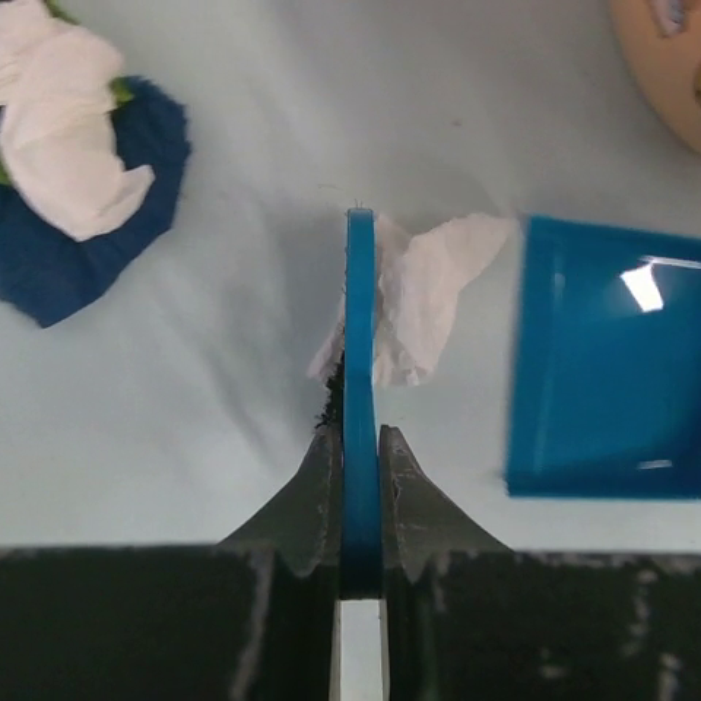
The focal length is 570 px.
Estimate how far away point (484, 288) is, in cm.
25.5
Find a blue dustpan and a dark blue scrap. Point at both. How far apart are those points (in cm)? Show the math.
Blue dustpan: pixel (654, 373), depth ~ 26.8 cm
Dark blue scrap: pixel (28, 263), depth ~ 22.4 cm
Difference in the image plane ~ 27.3 cm
Depth difference = 26.8 - 22.4 = 4.4 cm
Straight-line distance = sqrt(difference in the image plane**2 + depth difference**2) = sqrt(27.3**2 + 4.4**2) = 27.7 cm
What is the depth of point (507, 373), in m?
0.26
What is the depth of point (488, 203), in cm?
24.8
